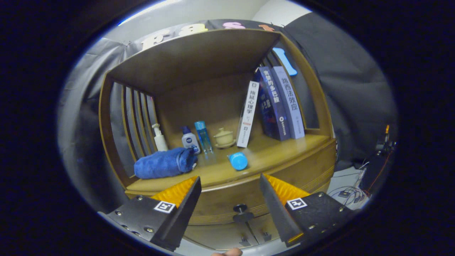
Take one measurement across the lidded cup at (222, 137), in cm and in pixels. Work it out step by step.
True size: about 7.1 cm
Endpoints: (214, 139), (233, 136)
Size in pixels = sqrt((233 - 214)^2 + (139 - 136)^2) = 19 px
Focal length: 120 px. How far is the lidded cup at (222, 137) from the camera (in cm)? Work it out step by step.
Depth = focal length * true size / size in pixels = 120 * 7.1 / 19 = 44.8 cm
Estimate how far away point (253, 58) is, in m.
0.38
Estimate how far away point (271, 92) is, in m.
0.31
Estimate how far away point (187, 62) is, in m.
0.31
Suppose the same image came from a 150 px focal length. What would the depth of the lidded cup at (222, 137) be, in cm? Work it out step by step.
Depth = focal length * true size / size in pixels = 150 * 7.1 / 19 = 56.1 cm
